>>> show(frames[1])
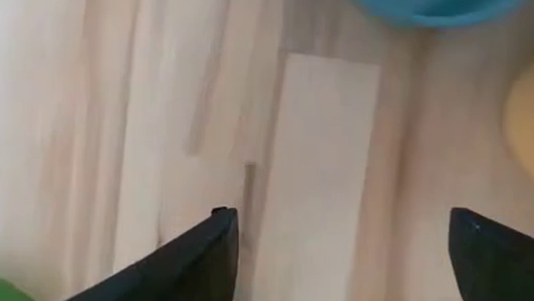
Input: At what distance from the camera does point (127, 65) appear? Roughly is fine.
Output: ~21 cm
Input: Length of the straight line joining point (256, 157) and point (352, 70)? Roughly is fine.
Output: ~6 cm
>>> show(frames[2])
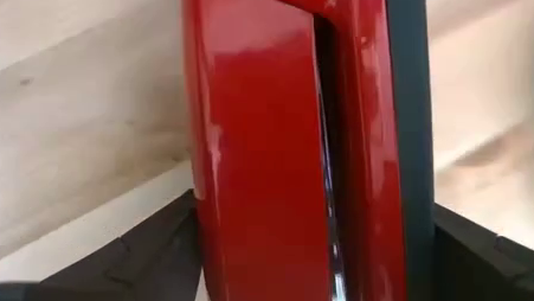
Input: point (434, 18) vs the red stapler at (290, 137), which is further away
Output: Point (434, 18)
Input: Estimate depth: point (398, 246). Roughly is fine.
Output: ~7 cm
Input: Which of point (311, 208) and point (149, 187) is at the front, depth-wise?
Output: Point (311, 208)
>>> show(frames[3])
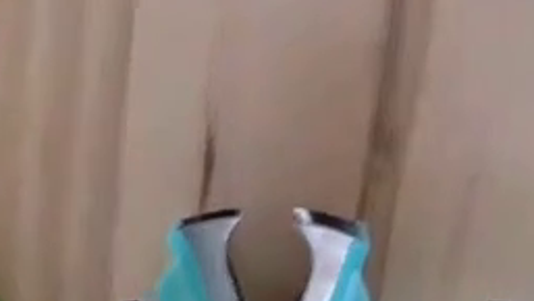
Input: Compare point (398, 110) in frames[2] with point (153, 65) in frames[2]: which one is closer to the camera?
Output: Point (398, 110) in frames[2]
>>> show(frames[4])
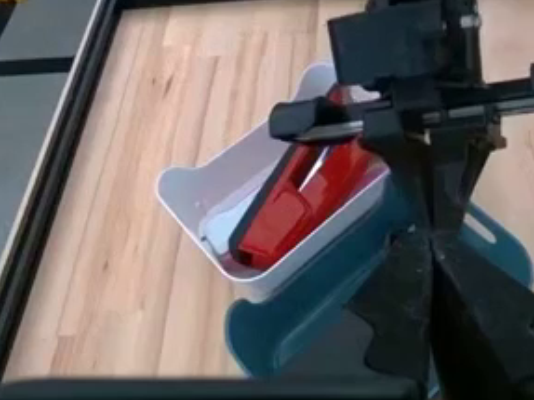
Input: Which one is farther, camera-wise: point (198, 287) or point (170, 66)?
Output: Point (170, 66)
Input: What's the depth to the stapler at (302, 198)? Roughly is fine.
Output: ~49 cm
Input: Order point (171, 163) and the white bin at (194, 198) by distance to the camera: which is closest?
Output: The white bin at (194, 198)
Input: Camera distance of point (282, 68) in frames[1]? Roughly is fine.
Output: ~20 cm
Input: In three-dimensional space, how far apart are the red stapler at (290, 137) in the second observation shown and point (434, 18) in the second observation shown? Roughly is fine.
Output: ~9 cm
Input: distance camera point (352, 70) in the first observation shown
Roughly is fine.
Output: ~19 cm
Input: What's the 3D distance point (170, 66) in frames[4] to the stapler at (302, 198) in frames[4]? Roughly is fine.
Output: ~31 cm
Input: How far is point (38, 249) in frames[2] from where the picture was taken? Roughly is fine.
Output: ~11 cm
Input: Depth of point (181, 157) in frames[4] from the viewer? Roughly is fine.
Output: ~64 cm
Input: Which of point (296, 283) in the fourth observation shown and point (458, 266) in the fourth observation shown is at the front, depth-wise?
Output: Point (458, 266) in the fourth observation shown
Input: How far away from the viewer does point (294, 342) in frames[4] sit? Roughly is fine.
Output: ~50 cm
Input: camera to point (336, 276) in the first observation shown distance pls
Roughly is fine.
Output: ~20 cm
